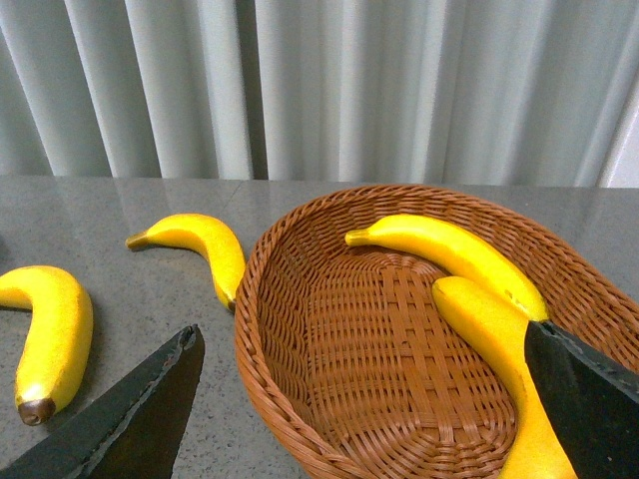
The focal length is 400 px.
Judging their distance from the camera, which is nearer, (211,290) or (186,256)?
(211,290)

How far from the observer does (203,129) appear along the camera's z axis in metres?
0.646

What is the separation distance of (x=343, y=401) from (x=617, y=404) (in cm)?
20.4

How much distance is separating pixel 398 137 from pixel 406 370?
44.2cm

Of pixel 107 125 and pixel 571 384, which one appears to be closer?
pixel 571 384

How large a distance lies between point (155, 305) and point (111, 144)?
38.5 centimetres

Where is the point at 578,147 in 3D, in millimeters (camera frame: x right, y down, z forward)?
(397, -150, 606)

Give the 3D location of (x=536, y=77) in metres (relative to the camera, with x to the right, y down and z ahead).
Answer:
(0.308, -0.238, 0.562)

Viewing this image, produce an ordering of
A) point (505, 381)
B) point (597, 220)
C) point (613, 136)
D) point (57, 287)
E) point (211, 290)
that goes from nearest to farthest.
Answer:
point (505, 381) → point (57, 287) → point (211, 290) → point (597, 220) → point (613, 136)

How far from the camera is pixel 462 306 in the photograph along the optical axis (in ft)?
0.975

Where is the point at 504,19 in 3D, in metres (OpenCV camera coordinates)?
(0.249, -0.305, 0.533)

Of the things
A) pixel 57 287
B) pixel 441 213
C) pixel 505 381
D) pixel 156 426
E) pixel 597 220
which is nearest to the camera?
pixel 156 426

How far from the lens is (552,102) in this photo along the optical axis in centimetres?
58.7

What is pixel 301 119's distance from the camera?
0.619 meters

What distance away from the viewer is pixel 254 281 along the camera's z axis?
0.285 m

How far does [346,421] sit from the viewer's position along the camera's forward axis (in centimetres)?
24.7

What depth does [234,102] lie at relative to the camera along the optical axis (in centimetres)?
58.2

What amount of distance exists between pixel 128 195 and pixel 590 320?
57.7 centimetres

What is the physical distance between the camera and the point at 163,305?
358 millimetres

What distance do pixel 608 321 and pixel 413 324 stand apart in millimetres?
132

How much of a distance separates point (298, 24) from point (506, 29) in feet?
0.938

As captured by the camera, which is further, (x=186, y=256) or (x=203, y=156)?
(x=203, y=156)

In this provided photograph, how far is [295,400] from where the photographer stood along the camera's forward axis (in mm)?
238
